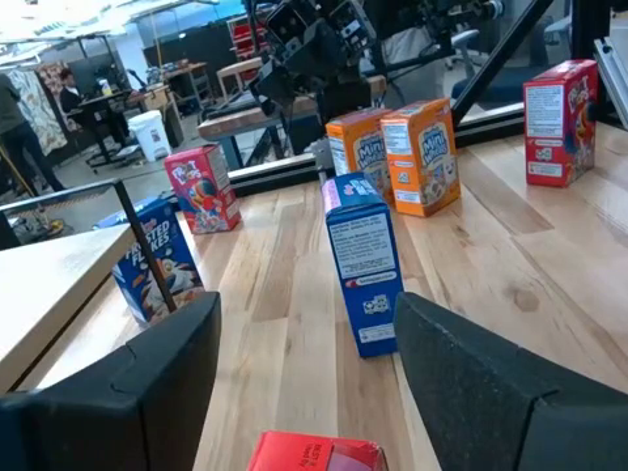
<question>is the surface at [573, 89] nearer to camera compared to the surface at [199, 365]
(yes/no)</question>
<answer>no</answer>
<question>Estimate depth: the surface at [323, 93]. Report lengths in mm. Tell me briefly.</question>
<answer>The camera is separated from the surface at [323, 93] by 644mm.</answer>
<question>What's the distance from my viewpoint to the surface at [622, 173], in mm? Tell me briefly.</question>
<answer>The surface at [622, 173] appears at a camera distance of 506mm.</answer>
